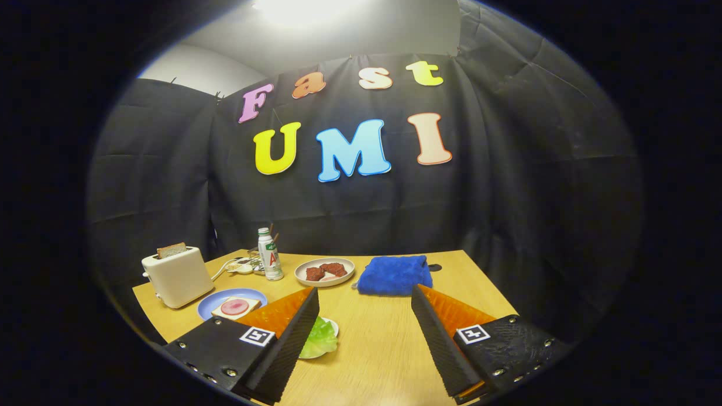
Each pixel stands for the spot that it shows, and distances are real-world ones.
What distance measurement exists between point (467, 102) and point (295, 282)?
116.5 centimetres

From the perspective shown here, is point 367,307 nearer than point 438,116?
Yes

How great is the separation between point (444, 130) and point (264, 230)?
88.7 centimetres

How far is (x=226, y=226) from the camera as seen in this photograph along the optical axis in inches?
37.58

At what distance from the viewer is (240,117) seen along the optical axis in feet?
3.11

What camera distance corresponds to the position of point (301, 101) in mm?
898

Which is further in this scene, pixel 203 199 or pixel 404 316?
pixel 203 199

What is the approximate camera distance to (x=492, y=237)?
0.71 metres

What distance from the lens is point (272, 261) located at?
553 millimetres

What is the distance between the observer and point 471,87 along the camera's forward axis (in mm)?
677

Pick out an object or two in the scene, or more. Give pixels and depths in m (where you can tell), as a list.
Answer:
- worktop [382, 340]: 0.248 m
- bread slice [171, 250]

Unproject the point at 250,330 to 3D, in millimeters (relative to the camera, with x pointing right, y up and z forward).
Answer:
(-57, -73, 59)

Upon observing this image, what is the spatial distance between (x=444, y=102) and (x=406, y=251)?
0.87 meters

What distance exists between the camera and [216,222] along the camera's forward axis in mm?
963

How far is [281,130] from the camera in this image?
92.0 cm

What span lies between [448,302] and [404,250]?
74.6 cm

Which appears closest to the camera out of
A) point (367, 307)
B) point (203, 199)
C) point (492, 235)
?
point (367, 307)

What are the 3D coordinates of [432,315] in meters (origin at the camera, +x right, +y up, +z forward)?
(0.043, -0.077, 0.088)
